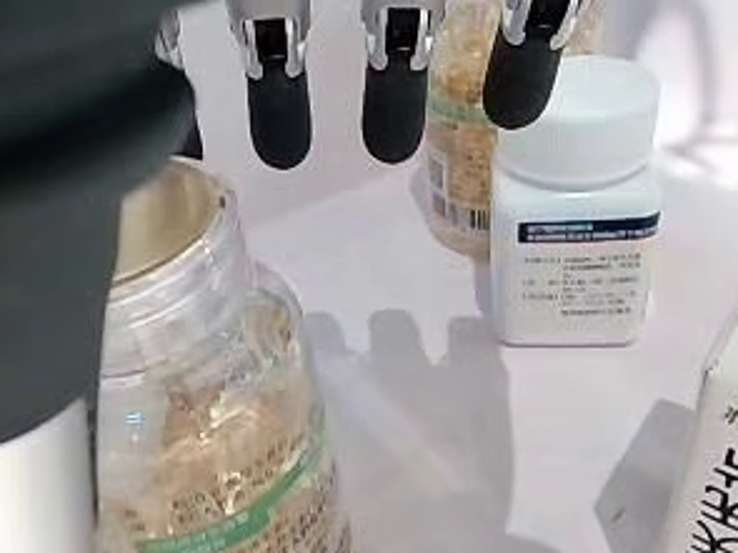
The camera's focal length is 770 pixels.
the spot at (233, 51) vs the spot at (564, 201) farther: spot at (233, 51)
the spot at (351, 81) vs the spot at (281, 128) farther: spot at (351, 81)
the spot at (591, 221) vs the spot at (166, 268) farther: spot at (591, 221)
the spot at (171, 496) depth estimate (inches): 4.8
